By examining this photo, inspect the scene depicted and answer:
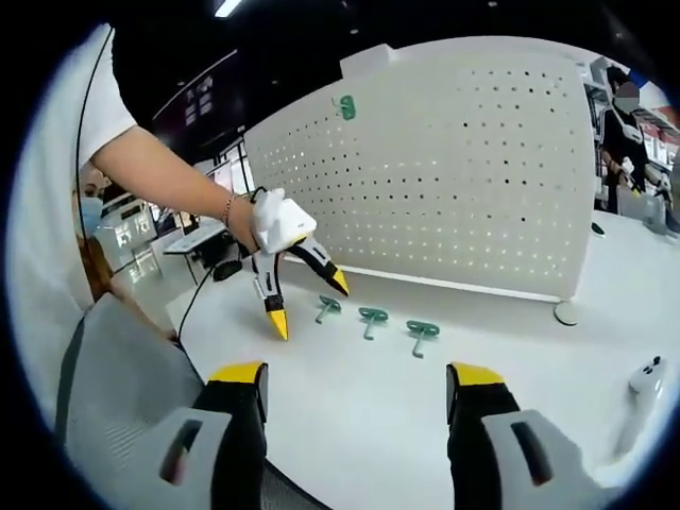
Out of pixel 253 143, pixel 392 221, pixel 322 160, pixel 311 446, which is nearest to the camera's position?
pixel 311 446

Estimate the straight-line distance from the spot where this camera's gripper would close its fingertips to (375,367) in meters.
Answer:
0.135

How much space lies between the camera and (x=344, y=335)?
0.303m

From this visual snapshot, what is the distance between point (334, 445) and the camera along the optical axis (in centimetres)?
15.6

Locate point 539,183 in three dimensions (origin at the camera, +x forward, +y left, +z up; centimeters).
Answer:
(20.5, -24.5, 10.2)

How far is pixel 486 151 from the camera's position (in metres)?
0.233

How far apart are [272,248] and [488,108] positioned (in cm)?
34.3

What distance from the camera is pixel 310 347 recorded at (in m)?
0.289

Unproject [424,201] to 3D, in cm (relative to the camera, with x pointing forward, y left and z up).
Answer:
(32.1, -10.9, 9.0)

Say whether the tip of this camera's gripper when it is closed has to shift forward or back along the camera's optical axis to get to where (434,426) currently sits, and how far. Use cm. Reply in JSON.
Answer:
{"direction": "forward", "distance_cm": 3.0}

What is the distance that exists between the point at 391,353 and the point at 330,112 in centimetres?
39.1

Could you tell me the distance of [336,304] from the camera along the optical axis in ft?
1.176

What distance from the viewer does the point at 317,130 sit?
1.198ft

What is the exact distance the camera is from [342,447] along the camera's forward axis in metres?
0.154

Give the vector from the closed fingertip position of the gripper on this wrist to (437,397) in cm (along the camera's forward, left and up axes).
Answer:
(5.8, -7.5, -8.4)

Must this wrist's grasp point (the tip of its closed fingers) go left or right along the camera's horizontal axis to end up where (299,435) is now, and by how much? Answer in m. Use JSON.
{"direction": "left", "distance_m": 0.065}

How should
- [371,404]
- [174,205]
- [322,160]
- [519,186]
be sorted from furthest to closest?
[322,160] > [174,205] > [519,186] > [371,404]

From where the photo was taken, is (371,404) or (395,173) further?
(395,173)

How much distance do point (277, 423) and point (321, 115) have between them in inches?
18.36

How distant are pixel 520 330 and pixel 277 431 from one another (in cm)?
31.7

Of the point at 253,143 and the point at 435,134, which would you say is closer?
the point at 435,134

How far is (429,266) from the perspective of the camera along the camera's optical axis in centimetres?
36.4

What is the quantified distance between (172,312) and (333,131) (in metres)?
0.568

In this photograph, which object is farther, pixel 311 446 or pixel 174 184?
pixel 174 184

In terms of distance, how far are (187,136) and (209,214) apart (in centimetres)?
68.2

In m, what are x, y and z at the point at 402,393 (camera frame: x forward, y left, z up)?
(0.201, -0.052, -0.139)

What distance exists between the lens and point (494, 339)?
0.233 m
